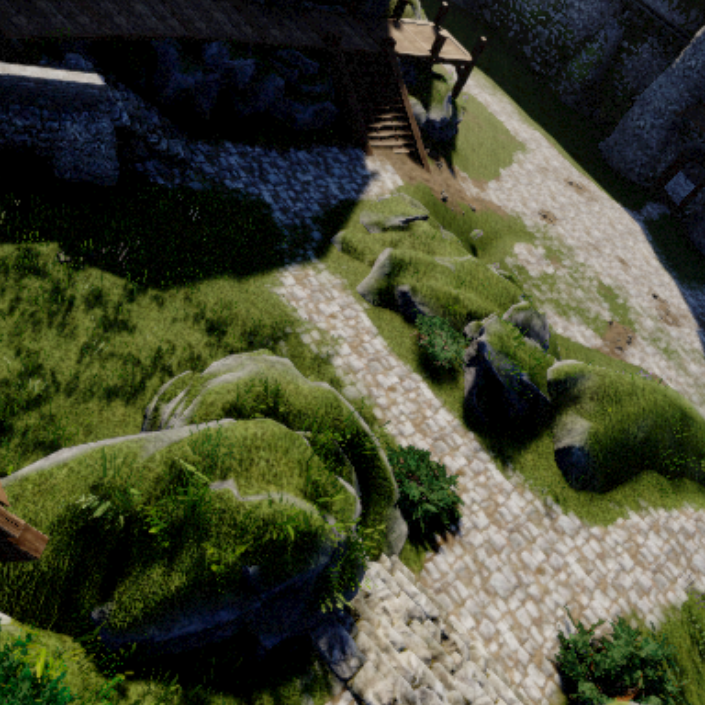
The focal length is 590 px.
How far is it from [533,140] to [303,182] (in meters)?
20.9

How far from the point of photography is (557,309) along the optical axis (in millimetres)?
24899

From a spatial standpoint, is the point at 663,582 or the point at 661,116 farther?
the point at 661,116

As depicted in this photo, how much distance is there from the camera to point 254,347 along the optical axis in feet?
49.9

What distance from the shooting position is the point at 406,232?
20140mm

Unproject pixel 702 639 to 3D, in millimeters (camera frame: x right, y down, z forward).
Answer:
(8144, 6646, 13417)

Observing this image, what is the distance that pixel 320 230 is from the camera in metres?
19.0

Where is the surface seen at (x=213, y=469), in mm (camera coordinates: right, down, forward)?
(-1937, 1628, 8513)

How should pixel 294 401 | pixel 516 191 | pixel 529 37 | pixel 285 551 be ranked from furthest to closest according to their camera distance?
pixel 529 37, pixel 516 191, pixel 294 401, pixel 285 551

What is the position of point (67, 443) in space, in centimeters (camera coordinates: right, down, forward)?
(-561, 177, 1207)

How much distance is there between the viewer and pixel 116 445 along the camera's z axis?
842cm

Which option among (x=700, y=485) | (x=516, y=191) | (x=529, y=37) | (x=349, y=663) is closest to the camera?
(x=349, y=663)

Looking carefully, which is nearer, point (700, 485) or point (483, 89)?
point (700, 485)

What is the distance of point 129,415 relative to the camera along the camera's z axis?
12.9m

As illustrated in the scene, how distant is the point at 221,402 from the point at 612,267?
81.0 ft

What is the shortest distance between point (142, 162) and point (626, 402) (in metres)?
15.8

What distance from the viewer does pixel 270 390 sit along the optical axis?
11.3 m

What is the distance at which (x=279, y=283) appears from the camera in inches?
661

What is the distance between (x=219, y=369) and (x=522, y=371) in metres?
7.81

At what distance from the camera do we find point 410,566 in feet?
39.2

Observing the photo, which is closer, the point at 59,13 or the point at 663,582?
the point at 663,582

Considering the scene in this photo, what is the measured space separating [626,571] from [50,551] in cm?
1248

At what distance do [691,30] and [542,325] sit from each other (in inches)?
1183
